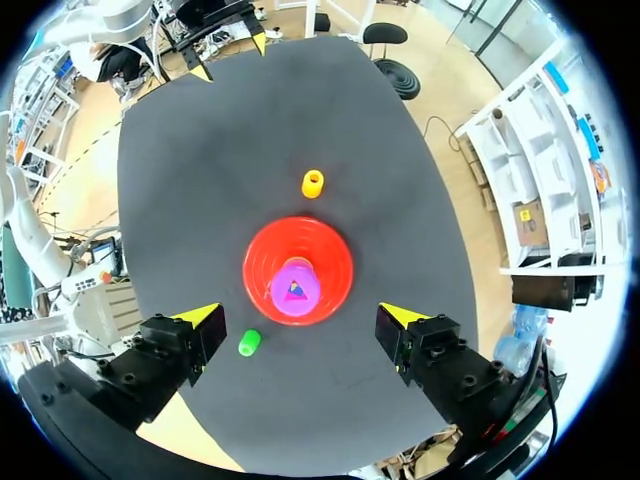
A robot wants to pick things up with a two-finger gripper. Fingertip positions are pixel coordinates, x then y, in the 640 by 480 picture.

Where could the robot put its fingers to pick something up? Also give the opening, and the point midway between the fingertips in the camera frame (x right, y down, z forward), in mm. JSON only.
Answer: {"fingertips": [[297, 183], [327, 189]], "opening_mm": 48, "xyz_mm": [8, -73, 324]}

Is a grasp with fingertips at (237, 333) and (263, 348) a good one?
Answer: Yes

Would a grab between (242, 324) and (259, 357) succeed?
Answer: Yes

